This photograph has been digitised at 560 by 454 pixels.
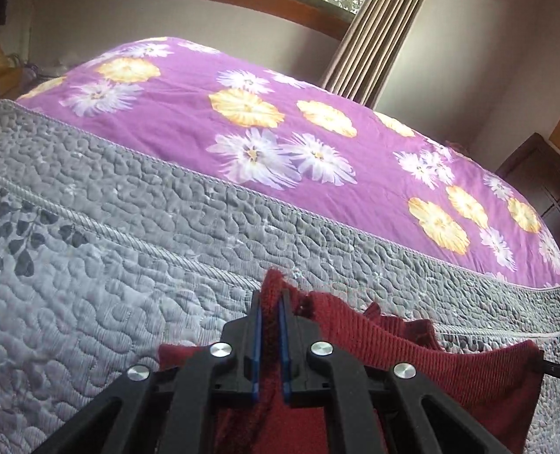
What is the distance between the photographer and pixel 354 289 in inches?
13.77

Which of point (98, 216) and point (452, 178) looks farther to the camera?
point (452, 178)

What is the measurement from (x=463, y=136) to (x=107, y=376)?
7.480 ft

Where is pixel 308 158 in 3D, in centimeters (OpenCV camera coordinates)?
(6.2, -14.7, 56.1)

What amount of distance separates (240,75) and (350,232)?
63.3 centimetres

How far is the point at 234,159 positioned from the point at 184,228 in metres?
0.200

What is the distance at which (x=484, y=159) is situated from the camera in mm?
1459

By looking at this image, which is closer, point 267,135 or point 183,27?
point 267,135

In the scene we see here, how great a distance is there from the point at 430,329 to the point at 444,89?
179.2 cm

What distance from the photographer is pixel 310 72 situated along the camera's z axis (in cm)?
143.0

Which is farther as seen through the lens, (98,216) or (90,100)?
(90,100)

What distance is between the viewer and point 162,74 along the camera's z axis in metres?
0.585

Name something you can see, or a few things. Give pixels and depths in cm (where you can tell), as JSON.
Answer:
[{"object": "curtain", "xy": [382, 10]}, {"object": "purple flowered sheet", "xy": [269, 123], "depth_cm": 60.0}]

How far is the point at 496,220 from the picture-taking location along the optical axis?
726mm

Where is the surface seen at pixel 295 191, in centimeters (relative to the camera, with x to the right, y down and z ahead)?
(2.7, -6.1, 45.7)

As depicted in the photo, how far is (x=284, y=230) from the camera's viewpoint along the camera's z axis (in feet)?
1.246

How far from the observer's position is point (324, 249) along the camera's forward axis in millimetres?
387

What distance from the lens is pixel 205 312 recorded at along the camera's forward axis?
246mm
